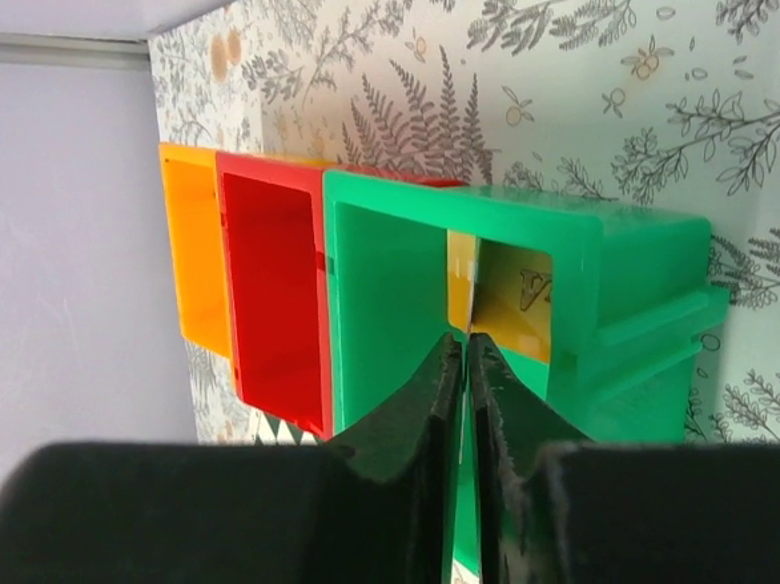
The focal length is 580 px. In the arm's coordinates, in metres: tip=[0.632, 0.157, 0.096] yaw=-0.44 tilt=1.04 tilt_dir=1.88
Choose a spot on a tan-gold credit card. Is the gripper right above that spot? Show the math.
Tan-gold credit card: pixel (514, 301)
Where the gripper would land: (649, 291)
Offset right in the picture ≈ -0.036 m
Offset up in the picture ≈ -0.005 m
Picture right, in the arm's axes = (cos(yaw), sin(yaw)) = (cos(-0.44), sin(-0.44)) = (0.905, -0.426)
Picture up, in the arm's axes = (-sin(yaw), cos(yaw)) = (0.426, 0.905)
Move = offset right × picture right + offset up × picture up = -0.036 × (0.905, -0.426) + (-0.005) × (0.426, 0.905) = (-0.035, 0.011) m
New position = tip + move = (0.632, 0.157) + (-0.035, 0.011) = (0.597, 0.168) m
Distance to move = √((-0.035)² + 0.011²) = 0.037 m
Lined up (within 0.02 m)? 0.037 ≥ 0.02, so no
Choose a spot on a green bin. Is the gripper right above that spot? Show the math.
Green bin: pixel (391, 278)
Where the gripper would land: (649, 291)
Offset right in the picture ≈ -0.077 m
Offset up in the picture ≈ 0.001 m
Picture right, in the arm's axes = (cos(yaw), sin(yaw)) = (cos(-0.44), sin(-0.44)) = (0.905, -0.426)
Picture up, in the arm's axes = (-sin(yaw), cos(yaw)) = (0.426, 0.905)
Move = offset right × picture right + offset up × picture up = -0.077 × (0.905, -0.426) + 0.001 × (0.426, 0.905) = (-0.069, 0.034) m
New position = tip + move = (0.632, 0.157) + (-0.069, 0.034) = (0.563, 0.191) m
Distance to move = √((-0.069)² + 0.034²) = 0.077 m
Lined up (within 0.02 m)? 0.077 ≥ 0.02, so no
